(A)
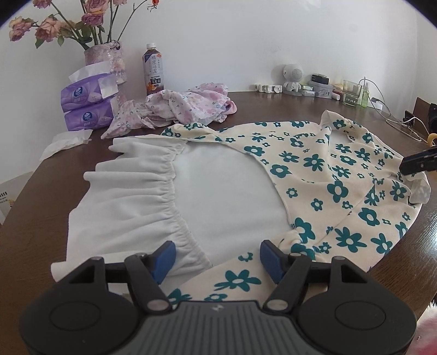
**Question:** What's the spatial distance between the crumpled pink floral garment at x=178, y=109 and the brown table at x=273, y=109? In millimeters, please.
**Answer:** 276 mm

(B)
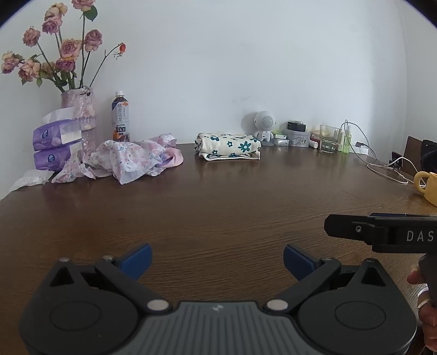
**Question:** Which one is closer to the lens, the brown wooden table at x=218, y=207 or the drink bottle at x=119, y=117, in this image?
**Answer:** the brown wooden table

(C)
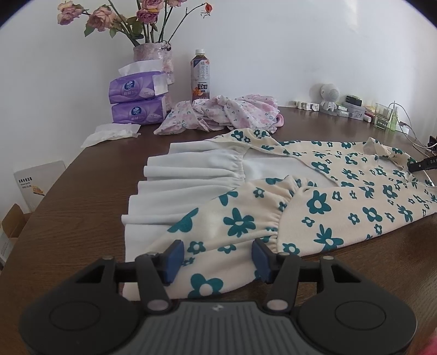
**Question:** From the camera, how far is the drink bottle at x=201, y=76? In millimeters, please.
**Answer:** 583 mm

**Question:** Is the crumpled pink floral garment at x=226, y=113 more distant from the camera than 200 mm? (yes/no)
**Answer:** yes

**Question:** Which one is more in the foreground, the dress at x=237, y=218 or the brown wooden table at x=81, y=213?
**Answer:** the dress

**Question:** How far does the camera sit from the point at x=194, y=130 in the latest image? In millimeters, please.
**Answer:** 429 mm

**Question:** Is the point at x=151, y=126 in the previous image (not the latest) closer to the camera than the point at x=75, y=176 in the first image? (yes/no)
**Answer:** no

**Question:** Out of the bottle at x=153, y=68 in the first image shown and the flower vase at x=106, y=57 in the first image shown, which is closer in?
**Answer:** the flower vase

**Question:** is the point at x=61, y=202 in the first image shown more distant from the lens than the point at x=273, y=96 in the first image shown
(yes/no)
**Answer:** no

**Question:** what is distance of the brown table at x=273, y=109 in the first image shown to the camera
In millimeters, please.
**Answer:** 514 mm

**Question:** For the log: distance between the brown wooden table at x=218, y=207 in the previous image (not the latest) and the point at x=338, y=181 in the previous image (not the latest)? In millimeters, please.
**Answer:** 312 mm

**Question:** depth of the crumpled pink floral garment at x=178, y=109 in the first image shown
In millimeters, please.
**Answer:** 386 mm

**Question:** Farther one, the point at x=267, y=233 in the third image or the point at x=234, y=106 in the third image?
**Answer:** the point at x=234, y=106 in the third image

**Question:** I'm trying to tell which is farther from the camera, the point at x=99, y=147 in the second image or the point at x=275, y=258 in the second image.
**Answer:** the point at x=99, y=147 in the second image

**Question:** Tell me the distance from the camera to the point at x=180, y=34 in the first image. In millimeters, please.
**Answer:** 527 mm

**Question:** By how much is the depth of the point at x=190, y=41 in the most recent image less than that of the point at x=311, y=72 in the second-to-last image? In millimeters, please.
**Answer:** 176 mm

